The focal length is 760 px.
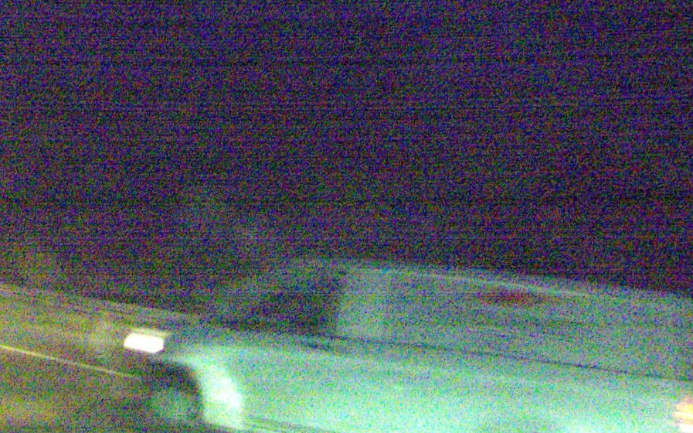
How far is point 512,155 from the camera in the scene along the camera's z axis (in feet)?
132

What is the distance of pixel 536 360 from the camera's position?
592cm

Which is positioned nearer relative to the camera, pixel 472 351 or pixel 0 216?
pixel 472 351

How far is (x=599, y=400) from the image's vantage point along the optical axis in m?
5.69

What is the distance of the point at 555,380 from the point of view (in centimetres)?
581

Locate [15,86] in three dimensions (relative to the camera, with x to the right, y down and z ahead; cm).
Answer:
(-1578, -609, 3495)

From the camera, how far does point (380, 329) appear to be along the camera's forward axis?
640 centimetres

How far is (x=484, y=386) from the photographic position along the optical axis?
19.5ft

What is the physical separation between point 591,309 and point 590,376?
1.57 ft

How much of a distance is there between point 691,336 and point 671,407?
491mm

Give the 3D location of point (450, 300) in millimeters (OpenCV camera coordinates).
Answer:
(796, 644, 6268)

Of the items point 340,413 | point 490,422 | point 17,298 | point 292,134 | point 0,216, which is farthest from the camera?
point 0,216

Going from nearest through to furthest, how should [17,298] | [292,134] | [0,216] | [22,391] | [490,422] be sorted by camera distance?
[490,422] → [22,391] → [17,298] → [292,134] → [0,216]

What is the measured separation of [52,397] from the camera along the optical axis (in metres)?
8.07

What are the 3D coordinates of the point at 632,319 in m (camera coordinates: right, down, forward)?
(1.97, 0.72, 5.82)

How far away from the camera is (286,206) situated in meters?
20.8

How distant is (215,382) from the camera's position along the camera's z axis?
21.5 ft

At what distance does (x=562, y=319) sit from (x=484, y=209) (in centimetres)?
97

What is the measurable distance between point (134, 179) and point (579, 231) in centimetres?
2762

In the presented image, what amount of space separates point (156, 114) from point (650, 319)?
28.0m

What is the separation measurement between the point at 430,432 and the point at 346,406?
2.29 ft

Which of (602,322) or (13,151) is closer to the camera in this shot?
(602,322)

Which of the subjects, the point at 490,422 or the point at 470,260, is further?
the point at 470,260
